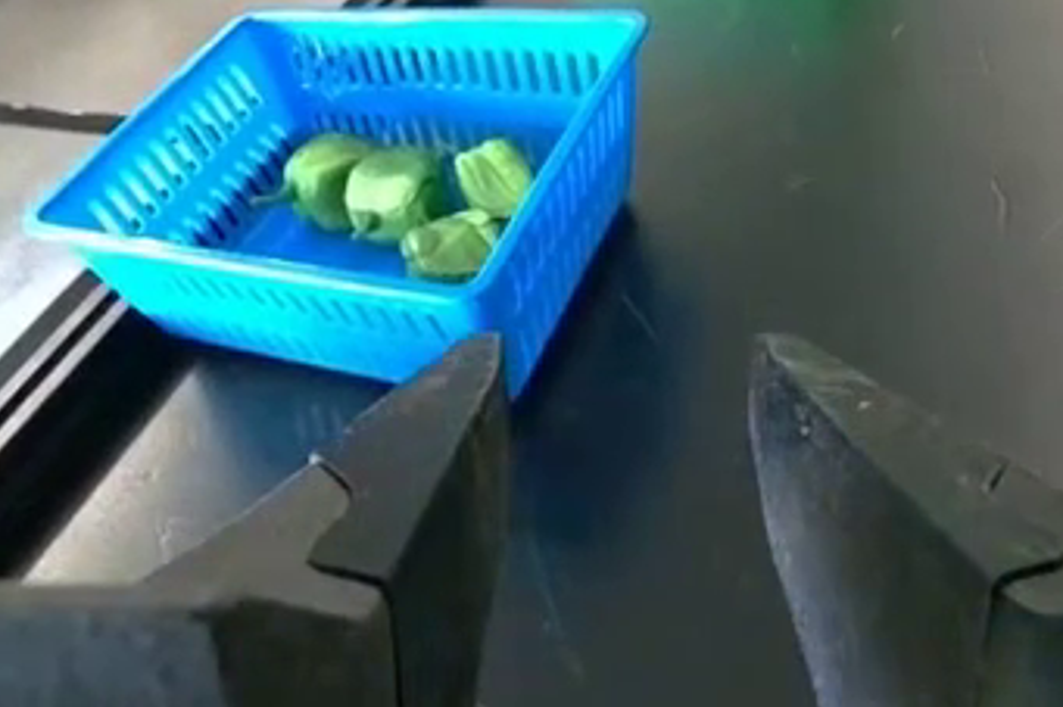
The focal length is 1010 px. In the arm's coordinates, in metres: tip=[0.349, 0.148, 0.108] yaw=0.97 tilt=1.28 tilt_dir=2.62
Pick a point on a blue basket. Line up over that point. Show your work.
Blue basket: at (441, 79)
Where the gripper would land: below the picture
Offset right in the picture ≈ -0.066 m
Offset up in the picture ≈ 0.209 m
Picture right, in the arm's axes = (cos(yaw), sin(yaw)) = (cos(0.97), sin(0.97)) = (0.565, 0.825)
Picture up, in the arm's axes = (-sin(yaw), cos(yaw)) = (-0.825, 0.565)
Move = offset right × picture right + offset up × picture up = -0.066 × (0.565, 0.825) + 0.209 × (-0.825, 0.565) = (-0.210, 0.064) m
New position = tip + move = (0.349, 0.148) + (-0.210, 0.064) = (0.139, 0.212) m
Length of the move = √((-0.210)² + 0.064²) = 0.220 m
Lined up before moving (within 0.02 m)? 0.220 ≥ 0.02, so no
